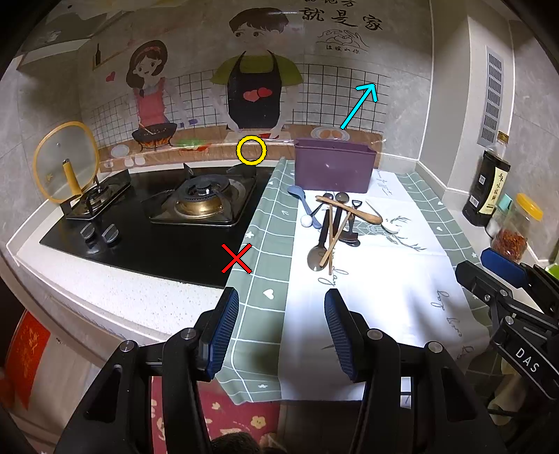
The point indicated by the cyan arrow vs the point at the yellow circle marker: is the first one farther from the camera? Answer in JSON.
{"value": false}
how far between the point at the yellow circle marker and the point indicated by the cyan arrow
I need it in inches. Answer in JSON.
{"value_in": 17.0}
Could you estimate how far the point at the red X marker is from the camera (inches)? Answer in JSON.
{"value_in": 12.0}
